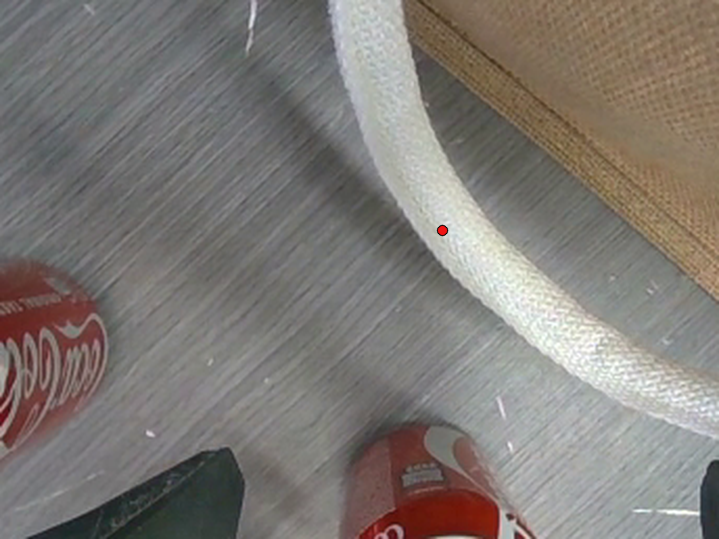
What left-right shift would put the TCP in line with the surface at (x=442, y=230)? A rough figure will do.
left by 6 mm

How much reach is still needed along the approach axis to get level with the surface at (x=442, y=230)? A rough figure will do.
about 49 mm

